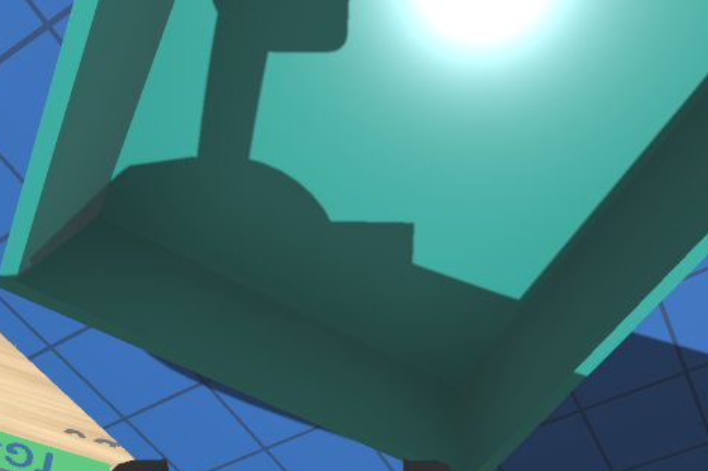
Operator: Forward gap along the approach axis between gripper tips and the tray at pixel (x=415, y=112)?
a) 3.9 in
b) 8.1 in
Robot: a
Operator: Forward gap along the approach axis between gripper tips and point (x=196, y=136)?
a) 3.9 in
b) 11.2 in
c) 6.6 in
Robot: a
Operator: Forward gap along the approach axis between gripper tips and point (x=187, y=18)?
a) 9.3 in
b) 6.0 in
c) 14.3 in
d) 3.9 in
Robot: d
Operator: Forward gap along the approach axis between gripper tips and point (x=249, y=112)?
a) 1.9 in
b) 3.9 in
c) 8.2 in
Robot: b
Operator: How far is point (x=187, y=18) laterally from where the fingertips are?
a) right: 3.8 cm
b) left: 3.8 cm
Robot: b
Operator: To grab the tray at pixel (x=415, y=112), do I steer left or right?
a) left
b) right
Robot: b
